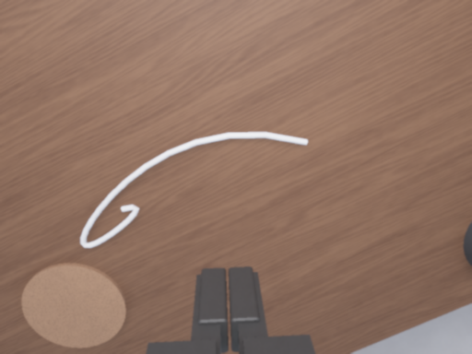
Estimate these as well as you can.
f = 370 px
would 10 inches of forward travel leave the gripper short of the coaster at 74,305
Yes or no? No
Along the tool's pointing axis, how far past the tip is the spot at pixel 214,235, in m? Close to 0.181 metres.
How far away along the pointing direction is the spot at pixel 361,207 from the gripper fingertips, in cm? The spot at pixel 361,207 is 18.2 centimetres ahead.
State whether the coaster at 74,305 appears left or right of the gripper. The coaster at 74,305? left.
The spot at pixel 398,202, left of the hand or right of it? Hmm, right.
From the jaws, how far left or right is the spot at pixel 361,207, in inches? Estimate: 4.9 inches to the right.
